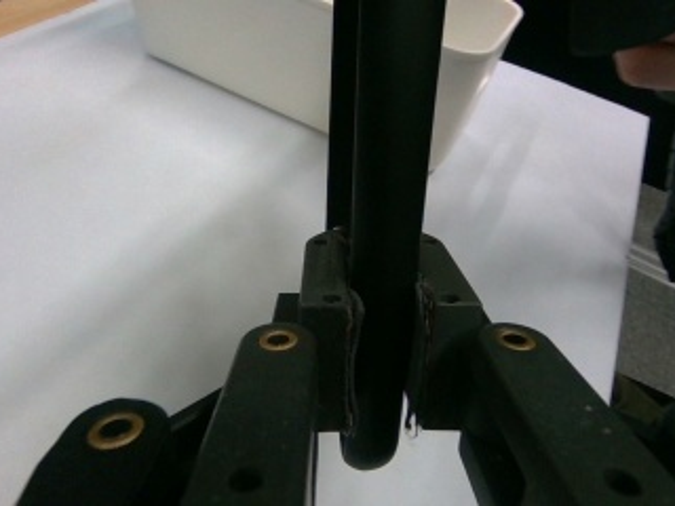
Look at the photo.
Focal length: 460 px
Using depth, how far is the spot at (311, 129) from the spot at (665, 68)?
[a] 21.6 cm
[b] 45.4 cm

[a] 21.6 cm

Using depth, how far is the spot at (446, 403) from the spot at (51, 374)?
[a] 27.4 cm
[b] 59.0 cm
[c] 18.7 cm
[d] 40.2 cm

[c] 18.7 cm

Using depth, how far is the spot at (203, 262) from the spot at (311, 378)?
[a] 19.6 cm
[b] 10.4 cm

[a] 19.6 cm

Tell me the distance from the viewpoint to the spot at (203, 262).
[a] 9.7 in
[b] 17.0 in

[a] 9.7 in

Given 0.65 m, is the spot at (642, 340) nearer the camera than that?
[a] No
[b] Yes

[a] No

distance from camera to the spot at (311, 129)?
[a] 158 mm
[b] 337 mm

[b] 337 mm

